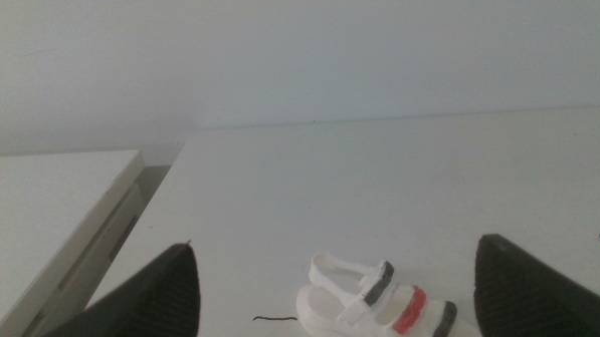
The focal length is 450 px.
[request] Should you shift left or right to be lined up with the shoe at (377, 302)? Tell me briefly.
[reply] Measured against the claw, the shoe at (377, 302) lies right.
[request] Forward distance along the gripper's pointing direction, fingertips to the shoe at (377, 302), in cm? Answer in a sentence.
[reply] Along the tool axis, the shoe at (377, 302) sits beyond the tool tip by 13.3 cm.
